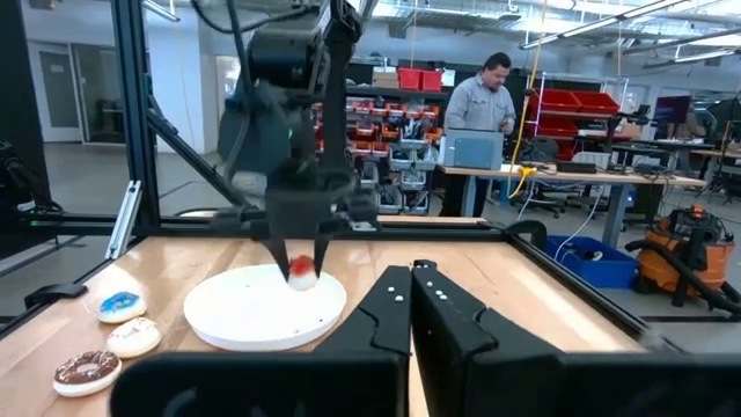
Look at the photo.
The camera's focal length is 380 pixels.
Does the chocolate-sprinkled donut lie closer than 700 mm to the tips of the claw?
Yes.
